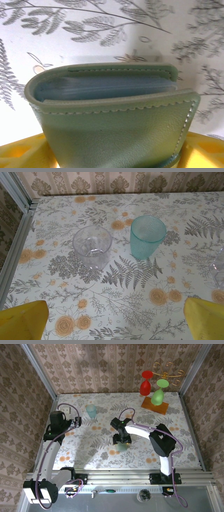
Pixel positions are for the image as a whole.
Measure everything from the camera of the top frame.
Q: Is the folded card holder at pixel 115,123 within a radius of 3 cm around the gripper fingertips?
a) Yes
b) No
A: b
